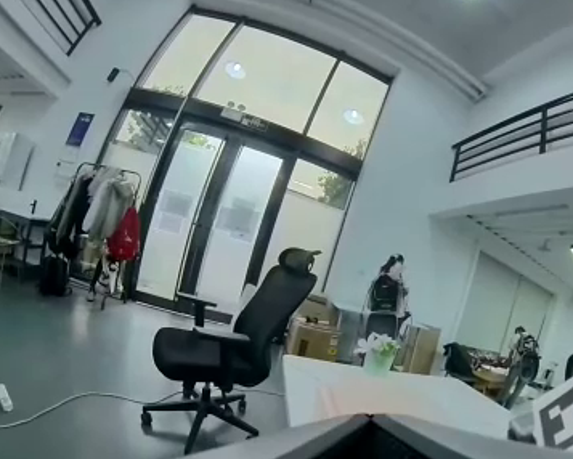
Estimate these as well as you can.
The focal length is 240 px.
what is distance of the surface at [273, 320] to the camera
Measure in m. 1.194 m
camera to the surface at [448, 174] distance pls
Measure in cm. 307.5 cm
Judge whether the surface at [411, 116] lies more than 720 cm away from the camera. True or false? false
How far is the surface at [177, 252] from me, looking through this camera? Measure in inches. 121.0 in
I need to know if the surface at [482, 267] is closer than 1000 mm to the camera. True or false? false
